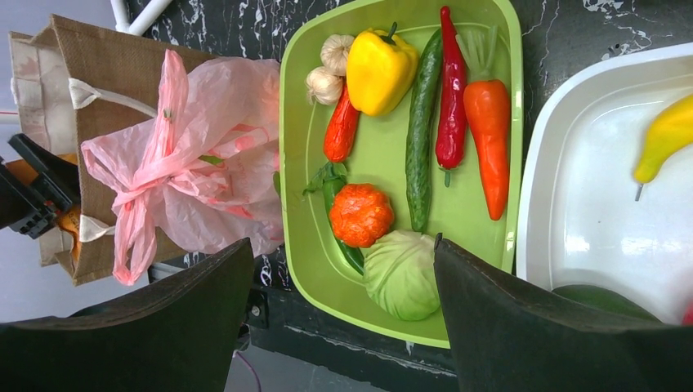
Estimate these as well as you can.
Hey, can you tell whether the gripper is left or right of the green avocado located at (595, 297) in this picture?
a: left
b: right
a
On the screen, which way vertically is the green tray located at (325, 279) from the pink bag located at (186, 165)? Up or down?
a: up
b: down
b
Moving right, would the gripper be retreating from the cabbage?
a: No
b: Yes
a
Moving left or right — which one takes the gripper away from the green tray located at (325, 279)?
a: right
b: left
a
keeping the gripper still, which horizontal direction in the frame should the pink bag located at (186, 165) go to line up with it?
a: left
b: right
b
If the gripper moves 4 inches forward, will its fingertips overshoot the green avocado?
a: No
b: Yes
b
